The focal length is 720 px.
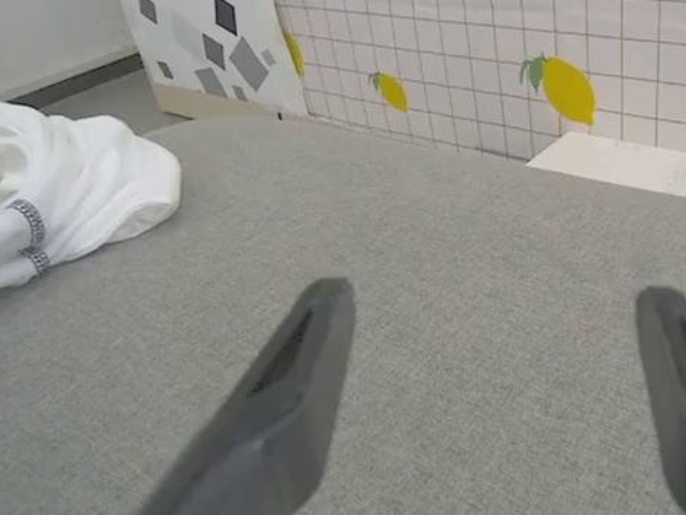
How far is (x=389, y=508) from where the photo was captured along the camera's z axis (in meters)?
0.235

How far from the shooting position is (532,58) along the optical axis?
957 millimetres

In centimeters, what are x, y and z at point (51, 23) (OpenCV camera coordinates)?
(-75.8, -61.9, 200.7)

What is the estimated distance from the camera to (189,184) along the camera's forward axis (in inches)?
19.91

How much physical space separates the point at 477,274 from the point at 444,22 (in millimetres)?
791

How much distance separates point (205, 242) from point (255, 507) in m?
0.348

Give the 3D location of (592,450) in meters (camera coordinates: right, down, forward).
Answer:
(0.084, 0.066, 0.233)

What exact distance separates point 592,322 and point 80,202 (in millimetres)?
295

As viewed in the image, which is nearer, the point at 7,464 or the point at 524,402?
the point at 524,402

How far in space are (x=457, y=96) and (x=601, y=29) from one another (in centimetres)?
28.0

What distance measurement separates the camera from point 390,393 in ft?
0.913

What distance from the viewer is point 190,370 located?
1.047ft

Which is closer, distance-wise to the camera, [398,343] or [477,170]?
[398,343]

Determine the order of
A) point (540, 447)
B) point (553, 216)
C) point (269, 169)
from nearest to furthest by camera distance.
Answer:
point (540, 447) < point (553, 216) < point (269, 169)

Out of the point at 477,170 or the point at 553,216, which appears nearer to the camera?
the point at 553,216

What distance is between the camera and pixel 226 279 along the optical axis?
37.8 centimetres

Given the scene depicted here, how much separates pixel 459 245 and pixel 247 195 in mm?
165

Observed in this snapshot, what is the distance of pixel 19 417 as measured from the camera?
0.321 m

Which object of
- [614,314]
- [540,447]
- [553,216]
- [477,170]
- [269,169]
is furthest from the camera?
[269,169]

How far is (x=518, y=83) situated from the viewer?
39.23 inches

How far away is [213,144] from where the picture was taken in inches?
23.49

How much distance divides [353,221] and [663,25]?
598 millimetres

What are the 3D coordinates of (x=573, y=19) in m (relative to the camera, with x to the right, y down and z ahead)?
(0.298, -0.309, 0.882)
